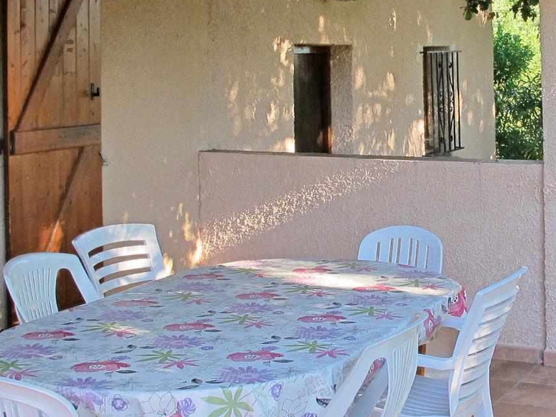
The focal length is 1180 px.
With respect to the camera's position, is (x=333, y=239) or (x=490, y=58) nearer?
(x=333, y=239)

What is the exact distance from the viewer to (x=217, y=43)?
298 inches

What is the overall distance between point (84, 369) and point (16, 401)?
1.66 ft

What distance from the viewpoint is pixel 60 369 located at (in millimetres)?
3558

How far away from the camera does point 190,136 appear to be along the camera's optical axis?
733 centimetres

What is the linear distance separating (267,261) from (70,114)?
154 centimetres

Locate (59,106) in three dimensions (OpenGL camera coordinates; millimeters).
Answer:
(-1115, 524, -6199)

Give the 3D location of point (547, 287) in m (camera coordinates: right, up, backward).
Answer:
(1.43, -0.42, -6.16)

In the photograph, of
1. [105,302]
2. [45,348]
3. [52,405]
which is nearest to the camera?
[52,405]

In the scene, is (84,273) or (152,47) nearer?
(84,273)

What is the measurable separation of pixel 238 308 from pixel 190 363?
0.83m

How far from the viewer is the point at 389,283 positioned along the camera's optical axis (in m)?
4.74

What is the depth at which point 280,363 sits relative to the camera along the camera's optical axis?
3.54 m

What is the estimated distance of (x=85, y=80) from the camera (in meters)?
6.38

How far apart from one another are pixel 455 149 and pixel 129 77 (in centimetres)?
517

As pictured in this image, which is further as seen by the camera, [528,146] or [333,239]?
[528,146]

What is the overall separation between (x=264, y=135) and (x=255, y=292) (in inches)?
138

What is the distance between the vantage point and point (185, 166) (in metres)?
7.27

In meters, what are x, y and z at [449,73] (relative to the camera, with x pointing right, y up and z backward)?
(1.63, 1.29, -11.17)

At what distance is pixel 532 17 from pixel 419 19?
1033mm

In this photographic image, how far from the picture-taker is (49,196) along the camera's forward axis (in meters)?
6.18

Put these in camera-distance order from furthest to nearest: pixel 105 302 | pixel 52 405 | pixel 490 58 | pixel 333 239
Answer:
pixel 490 58 → pixel 333 239 → pixel 105 302 → pixel 52 405

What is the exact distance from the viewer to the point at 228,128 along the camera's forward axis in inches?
302
